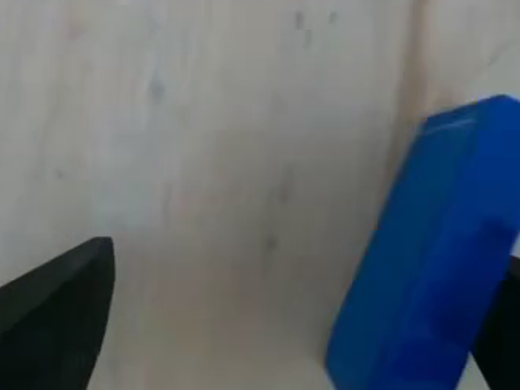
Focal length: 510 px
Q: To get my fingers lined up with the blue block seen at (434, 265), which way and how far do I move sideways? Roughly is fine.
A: Best guess: 0.03m right.
